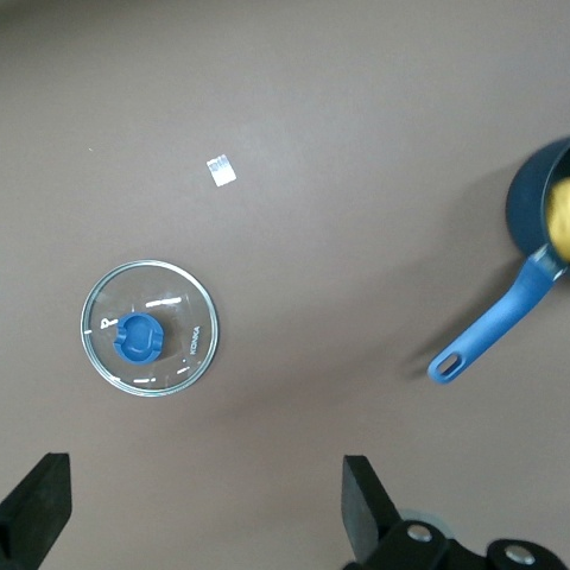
1. Test: the lid width greater than 0.3 m? Write 1 for yes and 0 for no.
0
2. At what distance from the camera does the pot appear, in m?
0.472 m
